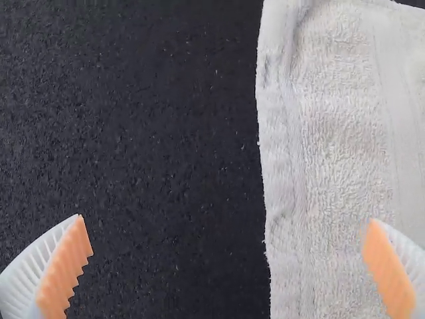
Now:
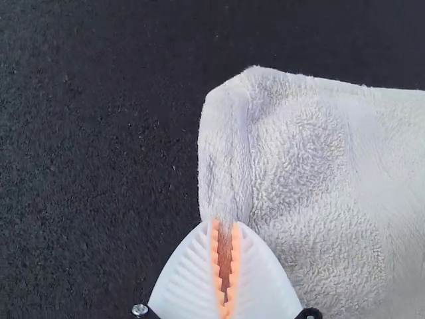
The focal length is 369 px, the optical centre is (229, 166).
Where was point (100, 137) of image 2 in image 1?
[149, 44]
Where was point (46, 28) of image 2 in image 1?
out of view
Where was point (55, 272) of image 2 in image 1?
[83, 164]
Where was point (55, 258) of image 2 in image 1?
[85, 150]
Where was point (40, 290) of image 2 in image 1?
[62, 182]
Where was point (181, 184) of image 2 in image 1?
[221, 89]
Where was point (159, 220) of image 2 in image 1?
[197, 119]
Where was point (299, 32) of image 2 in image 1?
out of view
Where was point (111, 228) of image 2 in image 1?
[148, 123]
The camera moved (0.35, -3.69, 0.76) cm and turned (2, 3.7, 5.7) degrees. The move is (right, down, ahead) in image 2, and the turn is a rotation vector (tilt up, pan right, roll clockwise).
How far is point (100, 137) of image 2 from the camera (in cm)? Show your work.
Same point in image 1: (149, 44)
Lens distortion: too large to triangulate
Depth ≈ 16.2 cm
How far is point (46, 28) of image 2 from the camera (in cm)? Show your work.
Same point in image 1: out of view, so can't triangulate
Depth ≈ 17.5 cm
